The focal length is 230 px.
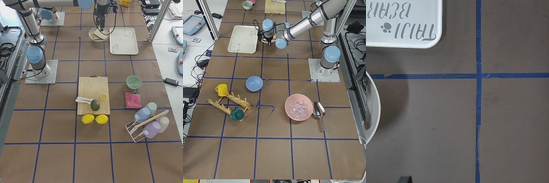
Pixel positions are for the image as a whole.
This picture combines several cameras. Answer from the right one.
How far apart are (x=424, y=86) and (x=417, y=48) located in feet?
0.251

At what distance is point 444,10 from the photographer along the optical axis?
0.456 meters

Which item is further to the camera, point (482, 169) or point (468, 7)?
point (482, 169)

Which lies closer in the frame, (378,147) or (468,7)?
(468,7)

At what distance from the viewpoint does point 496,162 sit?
487 mm

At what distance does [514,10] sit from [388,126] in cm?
34.2

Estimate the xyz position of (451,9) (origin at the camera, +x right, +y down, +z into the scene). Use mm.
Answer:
(-12, -158, 456)

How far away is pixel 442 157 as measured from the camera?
489 millimetres

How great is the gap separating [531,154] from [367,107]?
34.8cm

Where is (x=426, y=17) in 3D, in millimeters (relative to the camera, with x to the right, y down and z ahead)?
(-59, -143, 457)

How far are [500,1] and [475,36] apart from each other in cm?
8.2

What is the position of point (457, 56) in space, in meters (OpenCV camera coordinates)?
(0.000, -0.070, 0.465)

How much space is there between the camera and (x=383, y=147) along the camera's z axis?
48.9 cm

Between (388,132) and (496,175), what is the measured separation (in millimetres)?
243

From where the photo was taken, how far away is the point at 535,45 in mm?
458

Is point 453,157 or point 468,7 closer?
point 468,7

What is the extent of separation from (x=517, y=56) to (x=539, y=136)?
0.172m

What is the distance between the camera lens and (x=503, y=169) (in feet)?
1.601

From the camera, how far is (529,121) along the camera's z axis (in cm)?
47.5

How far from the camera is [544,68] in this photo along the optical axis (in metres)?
0.462

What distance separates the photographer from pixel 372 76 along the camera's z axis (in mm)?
475
